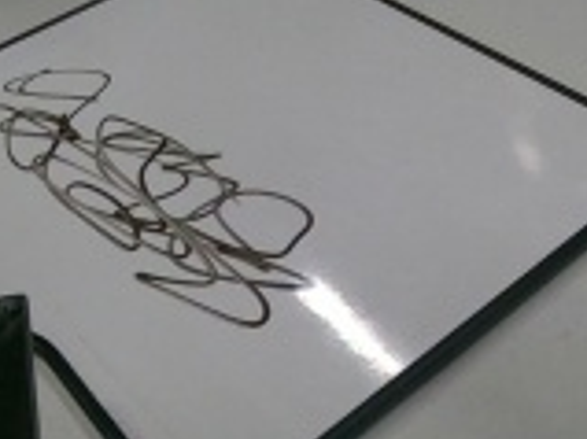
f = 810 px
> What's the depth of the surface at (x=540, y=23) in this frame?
26.8cm, roughly.
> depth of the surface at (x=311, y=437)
Estimated at 16.7cm.
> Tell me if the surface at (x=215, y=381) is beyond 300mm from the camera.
No
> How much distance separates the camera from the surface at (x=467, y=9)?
Roughly 27.9cm.
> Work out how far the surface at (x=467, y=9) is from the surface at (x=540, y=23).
Around 2.6cm, point to point.
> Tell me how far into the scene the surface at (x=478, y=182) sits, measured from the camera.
It's roughly 21.4cm from the lens.
